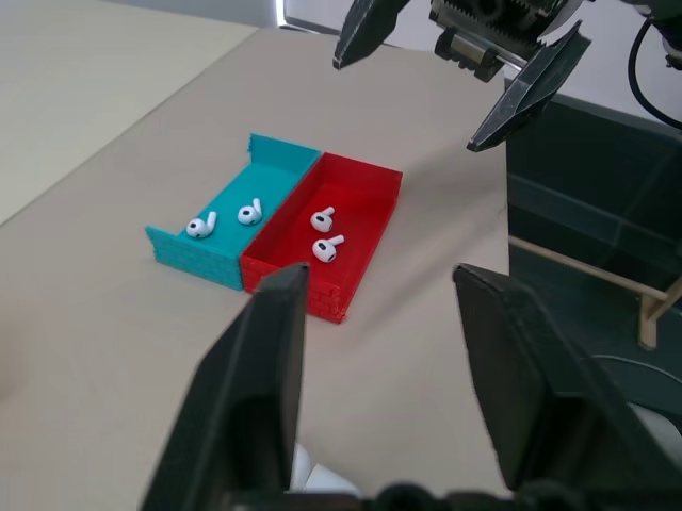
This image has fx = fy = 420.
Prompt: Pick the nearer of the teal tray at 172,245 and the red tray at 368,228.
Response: teal tray

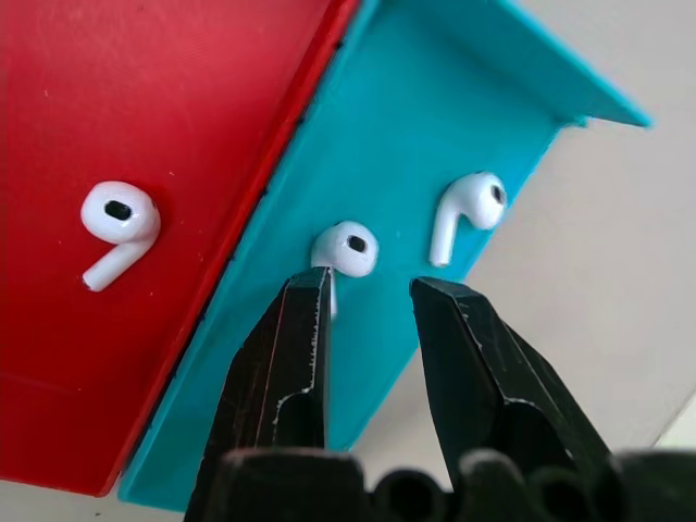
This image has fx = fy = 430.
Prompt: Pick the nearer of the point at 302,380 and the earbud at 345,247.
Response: point at 302,380

